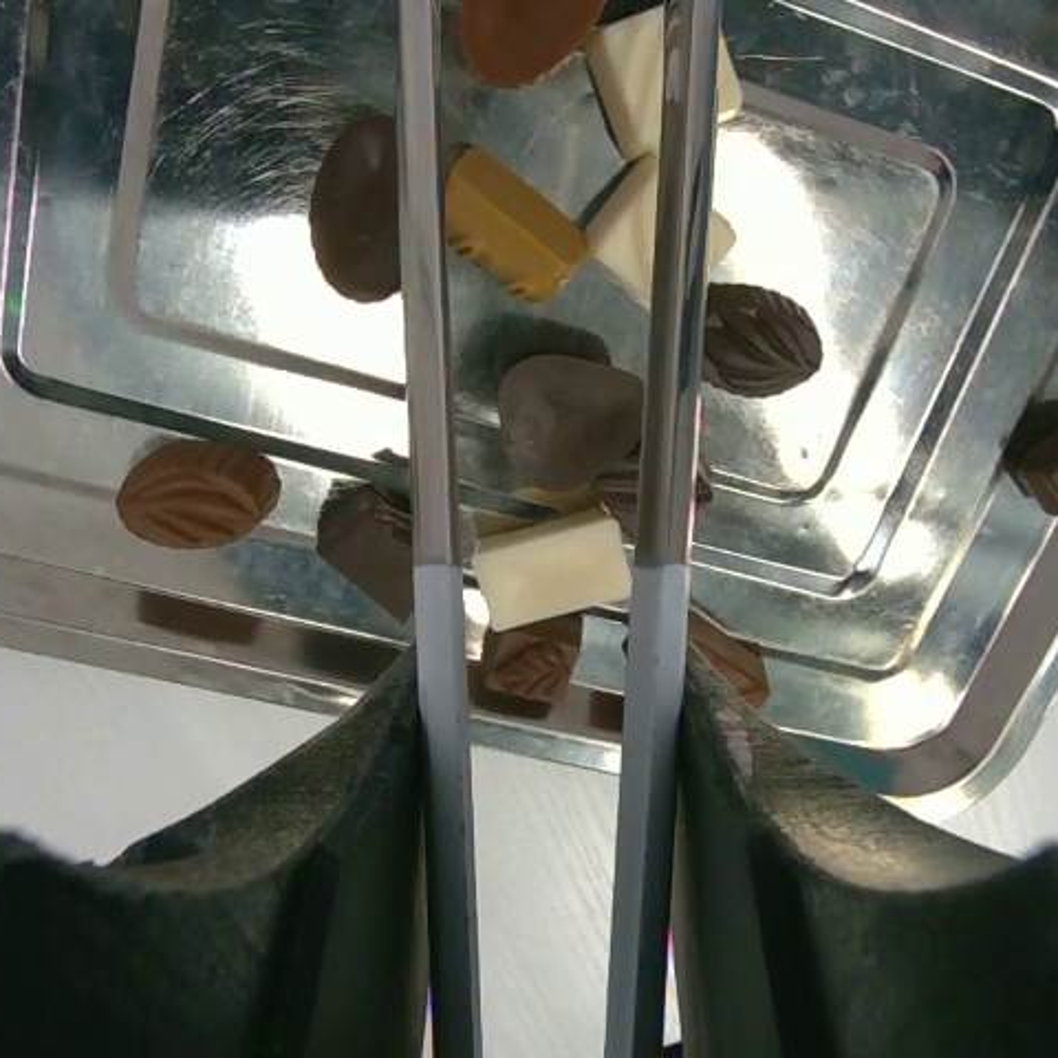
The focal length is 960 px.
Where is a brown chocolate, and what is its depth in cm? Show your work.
Pixel: (353, 188)
Opposite edges: (352, 122), (355, 301)
Size in pixels = √((355 − 352)² + (301 − 122)²) = 179 px
Real size ≈ 3.4 cm
Distance = focal length × real size / size in pixels = 960 × 3.4 / 179 = 18.2 cm
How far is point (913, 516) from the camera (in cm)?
25.1
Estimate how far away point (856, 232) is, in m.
0.220
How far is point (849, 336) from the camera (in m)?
0.230
